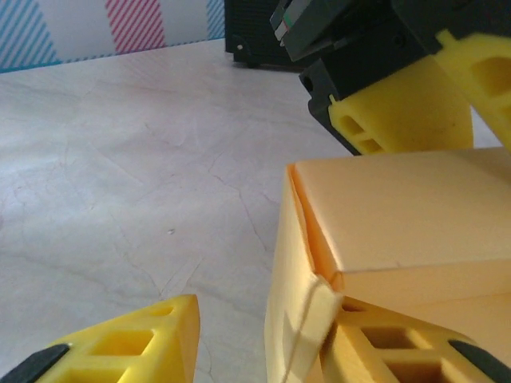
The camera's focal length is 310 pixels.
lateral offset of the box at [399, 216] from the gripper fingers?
3.5 cm right
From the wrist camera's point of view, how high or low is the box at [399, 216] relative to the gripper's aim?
3.4 cm up
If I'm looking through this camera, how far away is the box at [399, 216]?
about 7.6 cm
